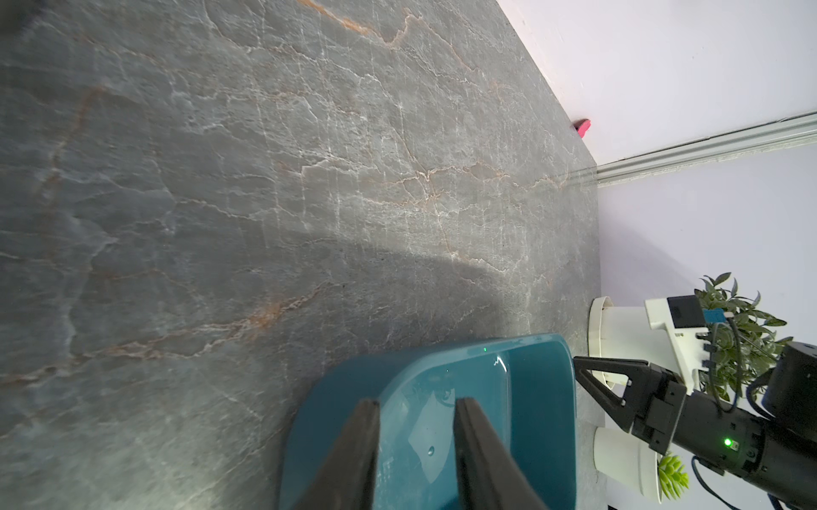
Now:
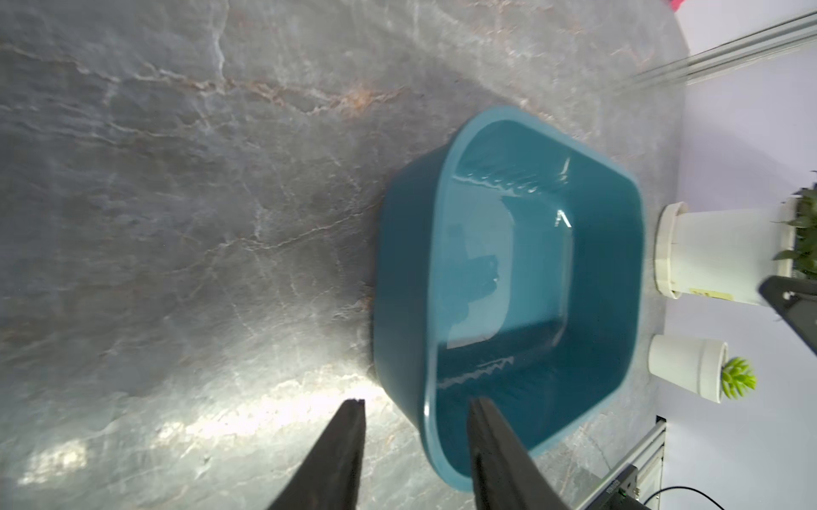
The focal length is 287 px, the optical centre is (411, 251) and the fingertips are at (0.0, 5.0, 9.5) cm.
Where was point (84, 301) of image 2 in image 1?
out of view
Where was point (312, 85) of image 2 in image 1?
[203, 321]
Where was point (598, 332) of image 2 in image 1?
[540, 470]
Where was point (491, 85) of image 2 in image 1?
[420, 250]
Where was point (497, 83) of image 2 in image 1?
[426, 246]
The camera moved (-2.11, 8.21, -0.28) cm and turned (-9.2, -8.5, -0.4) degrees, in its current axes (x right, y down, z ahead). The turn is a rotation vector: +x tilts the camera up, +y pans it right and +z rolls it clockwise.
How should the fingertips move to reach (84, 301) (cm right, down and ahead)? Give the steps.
Same point in image 1: out of view, so can't triangulate
Depth by eye ≈ 9.9 cm
Right of the camera = (x − centre x) × depth ÷ focal length = (84 − 411) × 9.9 ÷ 287 = -11.3 cm
Down from the camera = (y − centre y) × depth ÷ focal length = (301 − 251) × 9.9 ÷ 287 = 1.7 cm
From the fingertips = (right, down, depth) − fingertips = (-11.3, 1.7, 9.9) − (0.0, 5.0, 9.5) = (-11.3, -3.3, 0.4) cm
Between the fingers? no
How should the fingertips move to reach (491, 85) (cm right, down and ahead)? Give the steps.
Same point in image 1: (420, 250)
Lens distortion: small, but non-square pixels can throw off triangulation
Depth by eye ≈ 21.7 cm
Right of the camera ≈ 6.1 cm
Down from the camera ≈ -11.8 cm
From the fingertips = (right, down, depth) − fingertips = (6.1, -11.8, 21.7) − (0.0, 5.0, 9.5) = (6.1, -16.8, 12.2) cm
Between the fingers? no
